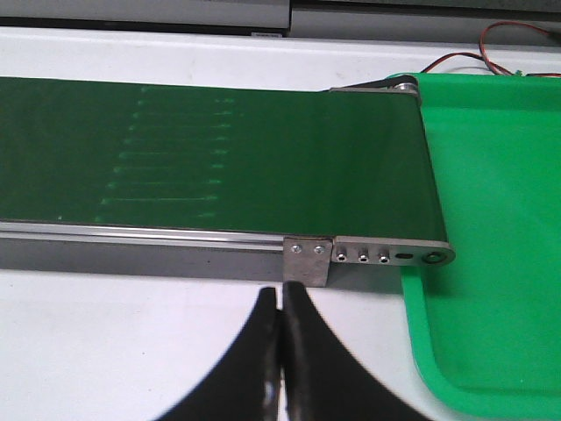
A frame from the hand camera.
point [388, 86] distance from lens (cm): 38.6
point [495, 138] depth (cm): 43.6
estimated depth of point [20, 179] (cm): 31.3
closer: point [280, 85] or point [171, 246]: point [171, 246]
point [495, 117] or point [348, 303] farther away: point [495, 117]
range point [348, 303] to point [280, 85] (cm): 26.2
